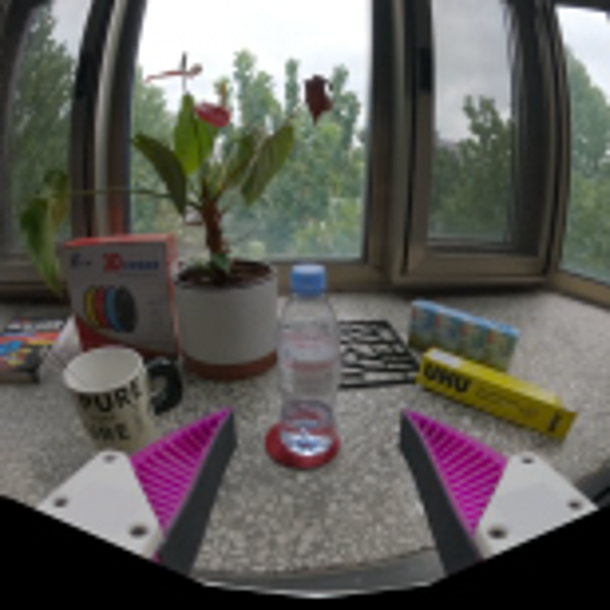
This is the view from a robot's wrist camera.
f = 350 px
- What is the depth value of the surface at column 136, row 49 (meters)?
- ~0.64 m
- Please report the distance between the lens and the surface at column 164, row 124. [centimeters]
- ~75 cm
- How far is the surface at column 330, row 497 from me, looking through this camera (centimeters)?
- ~32 cm
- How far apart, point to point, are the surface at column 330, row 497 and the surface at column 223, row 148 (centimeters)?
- ~78 cm
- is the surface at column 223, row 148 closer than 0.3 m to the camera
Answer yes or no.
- no
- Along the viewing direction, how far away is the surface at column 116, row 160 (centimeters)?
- ~74 cm
